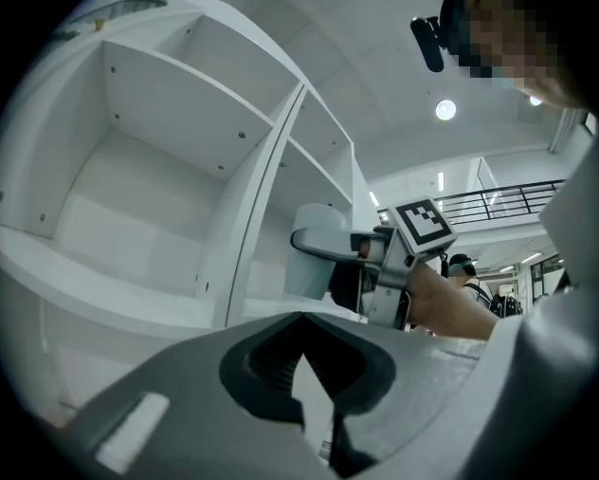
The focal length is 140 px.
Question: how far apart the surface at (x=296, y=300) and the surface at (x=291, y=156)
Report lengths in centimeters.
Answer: 39.2

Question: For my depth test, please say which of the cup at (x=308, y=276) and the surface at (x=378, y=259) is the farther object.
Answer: cup at (x=308, y=276)

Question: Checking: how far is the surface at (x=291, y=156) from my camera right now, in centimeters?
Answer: 26.2

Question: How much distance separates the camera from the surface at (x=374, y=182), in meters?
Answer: 3.889

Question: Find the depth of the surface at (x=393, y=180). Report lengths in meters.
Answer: 3.655

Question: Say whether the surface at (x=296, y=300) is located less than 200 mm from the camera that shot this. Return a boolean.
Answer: False

